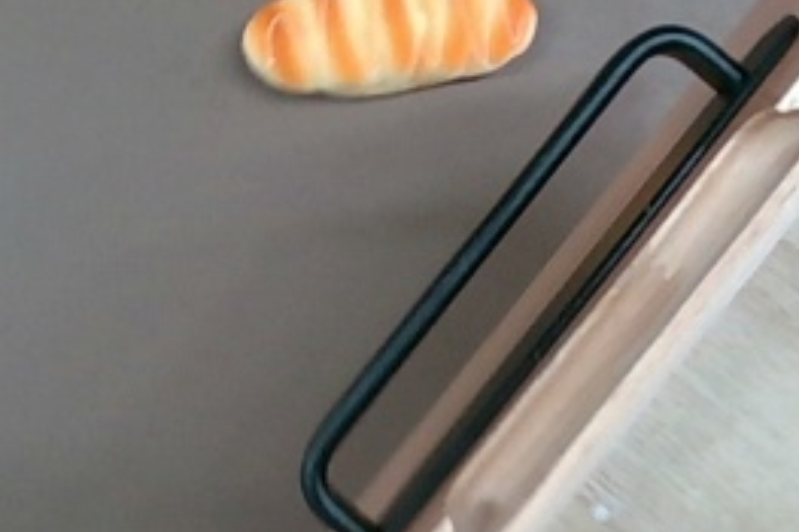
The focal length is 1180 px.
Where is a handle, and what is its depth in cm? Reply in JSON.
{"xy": [736, 80], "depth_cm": 32.3}
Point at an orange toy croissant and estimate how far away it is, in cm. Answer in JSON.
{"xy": [390, 19], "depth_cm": 52.3}
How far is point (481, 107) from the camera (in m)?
0.56
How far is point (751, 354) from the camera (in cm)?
39.8
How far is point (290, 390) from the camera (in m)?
0.57
